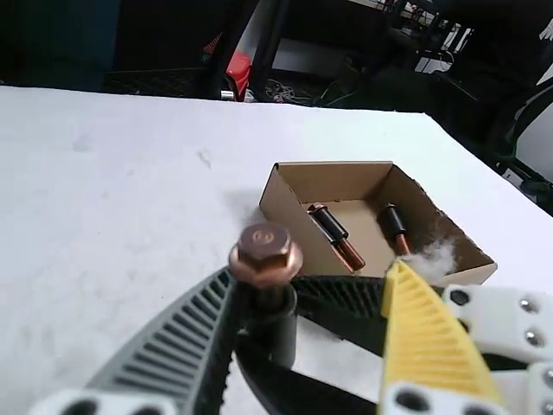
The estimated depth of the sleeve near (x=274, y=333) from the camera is 12.2 cm.
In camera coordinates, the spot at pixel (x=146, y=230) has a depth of 30.4 cm.
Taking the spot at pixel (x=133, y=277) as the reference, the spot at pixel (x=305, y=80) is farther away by 232.3 cm.
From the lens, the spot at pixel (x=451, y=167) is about 57.1 cm away.
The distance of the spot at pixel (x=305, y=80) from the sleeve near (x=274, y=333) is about 262.6 cm.
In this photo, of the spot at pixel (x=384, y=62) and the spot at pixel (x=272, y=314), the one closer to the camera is the spot at pixel (x=272, y=314).
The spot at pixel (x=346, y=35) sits 235.0 cm from the camera.
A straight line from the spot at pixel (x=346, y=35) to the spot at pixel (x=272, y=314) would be 250.4 cm long.
